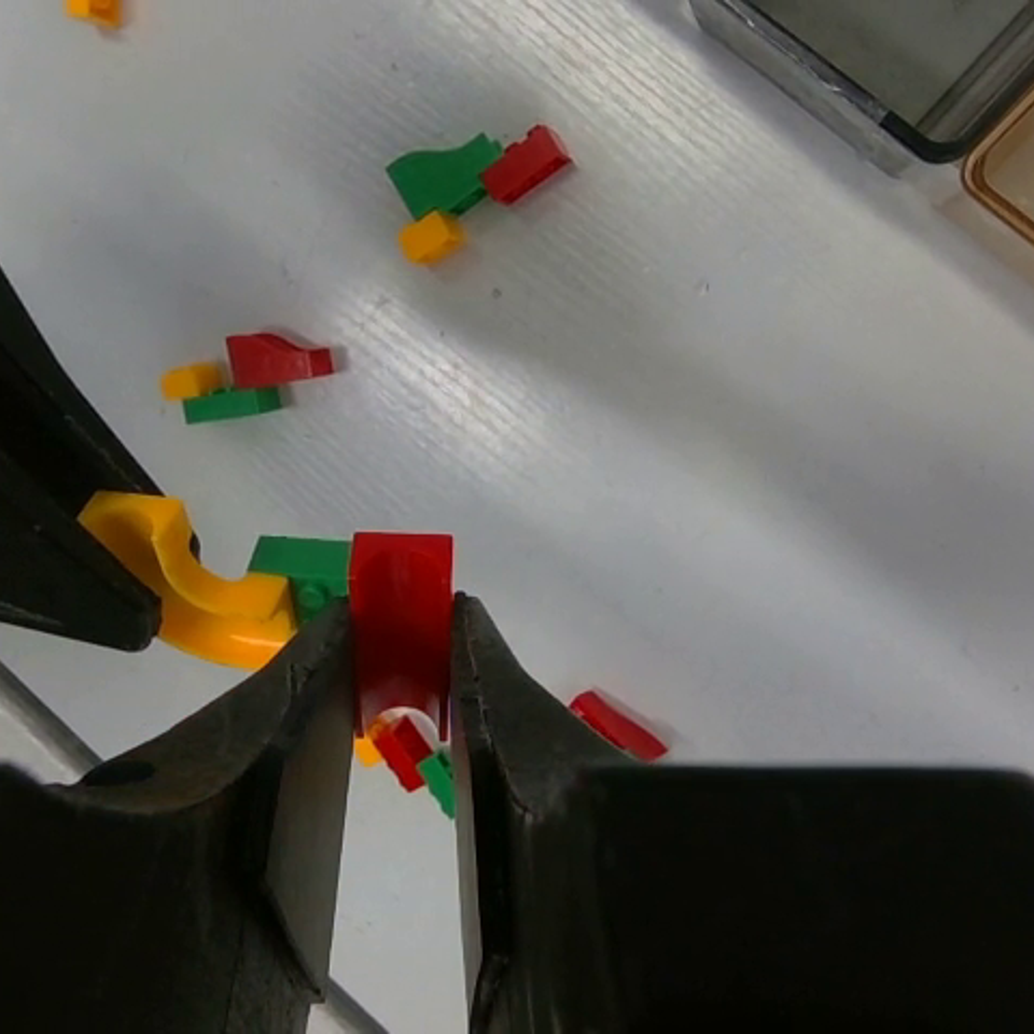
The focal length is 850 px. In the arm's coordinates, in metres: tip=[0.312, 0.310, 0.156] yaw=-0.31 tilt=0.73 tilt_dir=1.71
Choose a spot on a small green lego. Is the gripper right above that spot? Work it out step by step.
Small green lego: pixel (313, 561)
Spot straight below the gripper: (578, 474)
Error right in the picture ≈ -0.015 m
Error up in the picture ≈ 0.009 m (measured in the arm's xy plane; from this camera angle, the point appears below the landing spot)
Picture right, in the arm's axes = (cos(yaw), sin(yaw)) = (cos(-0.31), sin(-0.31)) = (0.952, -0.305)
Picture up, in the arm's axes = (-sin(yaw), cos(yaw)) = (0.305, 0.952)
Move = error right * picture right + error up * picture up = -0.015 * (0.952, -0.305) + 0.009 * (0.305, 0.952) = (-0.012, 0.013) m
New position = tip + move = (0.312, 0.310) + (-0.012, 0.013) = (0.300, 0.323) m
Length of the move = sqrt((-0.012)^2 + 0.013^2) = 0.018 m
Lined up (within 0.02 m)? 0.018 < 0.02, so yes
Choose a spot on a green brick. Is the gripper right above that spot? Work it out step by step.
Green brick: pixel (438, 182)
Spot straight below the gripper: (578, 474)
Error right in the picture ≈ -0.042 m
Error up in the picture ≈ 0.091 m
Picture right, in the arm's axes = (cos(yaw), sin(yaw)) = (cos(-0.31), sin(-0.31)) = (0.952, -0.305)
Picture up, in the arm's axes = (-sin(yaw), cos(yaw)) = (0.305, 0.952)
Move = error right * picture right + error up * picture up = -0.042 * (0.952, -0.305) + 0.091 * (0.305, 0.952) = (-0.012, 0.099) m
New position = tip + move = (0.312, 0.310) + (-0.012, 0.099) = (0.300, 0.409) m
Length of the move = sqrt((-0.012)^2 + 0.099^2) = 0.100 m
Lined up (within 0.02 m)? 0.100 >= 0.02, so no
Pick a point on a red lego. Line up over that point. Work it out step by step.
Red lego: pixel (533, 160)
Spot straight below the gripper: (578, 474)
Error right in the picture ≈ -0.012 m
Error up in the picture ≈ 0.095 m
Picture right, in the arm's axes = (cos(yaw), sin(yaw)) = (cos(-0.31), sin(-0.31)) = (0.952, -0.305)
Picture up, in the arm's axes = (-sin(yaw), cos(yaw)) = (0.305, 0.952)
Move = error right * picture right + error up * picture up = -0.012 * (0.952, -0.305) + 0.095 * (0.305, 0.952) = (0.018, 0.094) m
New position = tip + move = (0.312, 0.310) + (0.018, 0.094) = (0.330, 0.404) m
Length of the move = sqrt(0.018^2 + 0.094^2) = 0.096 m
Lined up before the move (within 0.02 m)? 0.096 >= 0.02, so no
